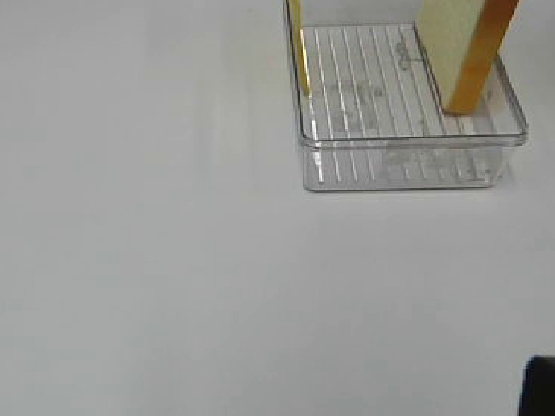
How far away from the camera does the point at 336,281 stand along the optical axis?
0.435m

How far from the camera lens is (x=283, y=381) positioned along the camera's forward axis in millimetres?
391

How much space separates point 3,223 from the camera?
17.75 inches

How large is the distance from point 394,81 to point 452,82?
5.1 cm

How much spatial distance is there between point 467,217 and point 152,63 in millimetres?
253

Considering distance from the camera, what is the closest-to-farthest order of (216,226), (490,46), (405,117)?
(216,226) < (490,46) < (405,117)

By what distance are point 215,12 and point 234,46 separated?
4.5cm

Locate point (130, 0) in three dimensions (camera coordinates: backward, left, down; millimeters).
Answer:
(-608, 120, -170)

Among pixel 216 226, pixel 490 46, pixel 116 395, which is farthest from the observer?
pixel 490 46

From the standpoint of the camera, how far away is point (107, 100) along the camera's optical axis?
0.528 m

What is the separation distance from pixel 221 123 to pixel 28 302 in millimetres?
184

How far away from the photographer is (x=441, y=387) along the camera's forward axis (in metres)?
0.395

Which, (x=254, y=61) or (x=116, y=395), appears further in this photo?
(x=254, y=61)

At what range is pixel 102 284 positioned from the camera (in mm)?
424

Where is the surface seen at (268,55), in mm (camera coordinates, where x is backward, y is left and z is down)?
(-569, 7, -115)

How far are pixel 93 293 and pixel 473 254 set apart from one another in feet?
0.732

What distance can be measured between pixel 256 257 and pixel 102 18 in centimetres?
26.4

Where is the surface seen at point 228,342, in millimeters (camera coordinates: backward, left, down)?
(-405, 26, 73)

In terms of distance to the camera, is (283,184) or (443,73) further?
(443,73)

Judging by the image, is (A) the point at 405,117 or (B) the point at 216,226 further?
(A) the point at 405,117

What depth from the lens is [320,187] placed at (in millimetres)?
481

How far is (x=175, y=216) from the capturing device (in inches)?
18.17

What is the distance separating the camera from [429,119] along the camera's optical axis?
53.0cm
